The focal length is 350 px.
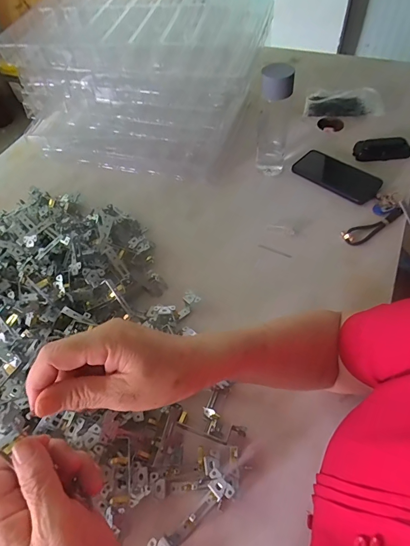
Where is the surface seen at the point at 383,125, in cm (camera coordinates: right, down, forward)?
(42.6, -35.4, 82.7)

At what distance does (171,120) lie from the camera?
66.2cm

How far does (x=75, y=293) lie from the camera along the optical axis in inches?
21.02

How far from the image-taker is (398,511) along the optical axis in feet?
0.806

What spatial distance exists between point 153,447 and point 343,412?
24.3 cm

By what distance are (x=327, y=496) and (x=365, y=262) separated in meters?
0.401

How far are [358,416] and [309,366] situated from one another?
86 mm

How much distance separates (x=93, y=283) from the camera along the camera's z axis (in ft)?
1.750

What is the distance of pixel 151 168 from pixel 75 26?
0.308m

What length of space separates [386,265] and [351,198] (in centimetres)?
16.3

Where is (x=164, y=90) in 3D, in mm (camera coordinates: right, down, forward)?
(-71, -321, 608)

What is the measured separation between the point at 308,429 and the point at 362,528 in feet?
0.574

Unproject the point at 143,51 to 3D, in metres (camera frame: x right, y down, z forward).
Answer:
(-0.100, -0.363, 0.567)

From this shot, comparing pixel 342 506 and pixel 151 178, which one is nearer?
pixel 342 506

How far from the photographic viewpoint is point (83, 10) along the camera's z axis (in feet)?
2.211

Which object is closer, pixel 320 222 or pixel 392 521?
pixel 392 521

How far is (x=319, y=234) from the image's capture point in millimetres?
631

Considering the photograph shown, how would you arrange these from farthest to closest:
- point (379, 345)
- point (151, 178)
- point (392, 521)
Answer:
point (151, 178)
point (379, 345)
point (392, 521)

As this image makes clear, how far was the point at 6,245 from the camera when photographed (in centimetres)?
63.6

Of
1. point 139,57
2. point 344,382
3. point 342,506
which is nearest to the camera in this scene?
point 342,506

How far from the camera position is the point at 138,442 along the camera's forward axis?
0.430 metres

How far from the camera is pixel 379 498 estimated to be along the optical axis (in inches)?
10.26

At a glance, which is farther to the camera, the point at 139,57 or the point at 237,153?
the point at 237,153
